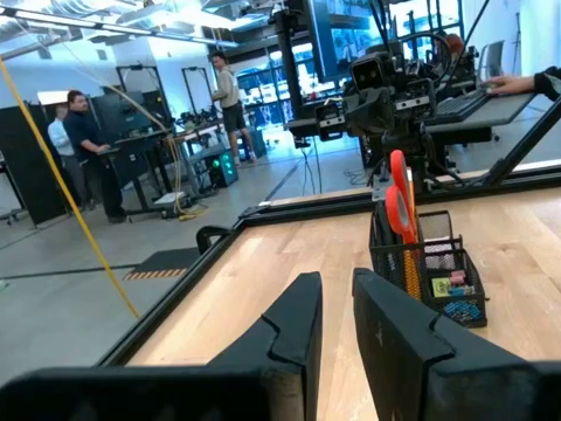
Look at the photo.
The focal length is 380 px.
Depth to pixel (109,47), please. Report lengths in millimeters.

roughly 4931 mm

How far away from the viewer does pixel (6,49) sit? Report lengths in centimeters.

roughly 464.9 cm

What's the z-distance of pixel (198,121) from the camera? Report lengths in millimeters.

roughly 4928 mm

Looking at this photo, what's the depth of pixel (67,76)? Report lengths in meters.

roughly 4.931 m

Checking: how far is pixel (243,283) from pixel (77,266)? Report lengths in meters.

roughly 3.614 m

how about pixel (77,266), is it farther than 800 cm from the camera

no

